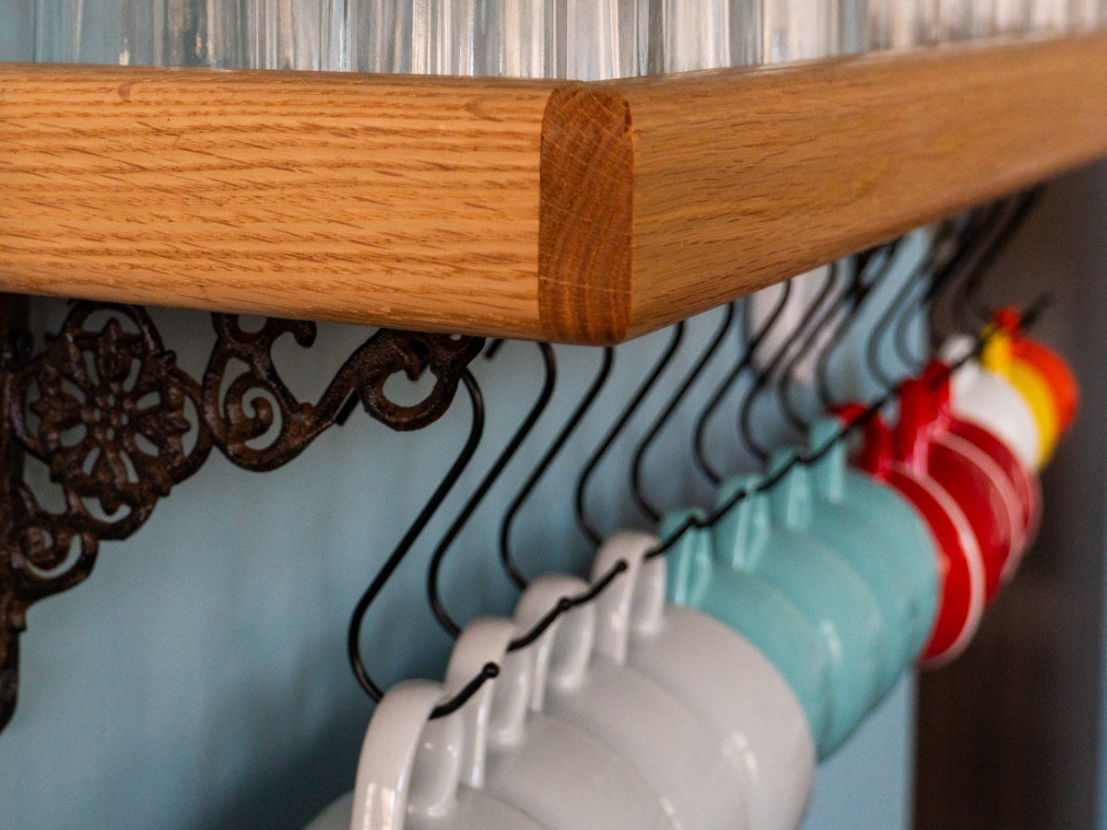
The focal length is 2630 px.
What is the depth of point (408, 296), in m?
0.618
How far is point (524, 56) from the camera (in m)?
0.665
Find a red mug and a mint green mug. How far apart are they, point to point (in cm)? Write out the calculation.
Red mug: at (946, 546), depth ≈ 110.1 cm
Mint green mug: at (810, 597), depth ≈ 96.4 cm
Difference in the image plane ≈ 7.6 cm
Depth difference = 110.1 - 96.4 = 13.7 cm
Distance = √(difference in the image plane² + depth difference²) = √(7.6² + 13.7²) = 15.7 cm
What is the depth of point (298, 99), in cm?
62.4
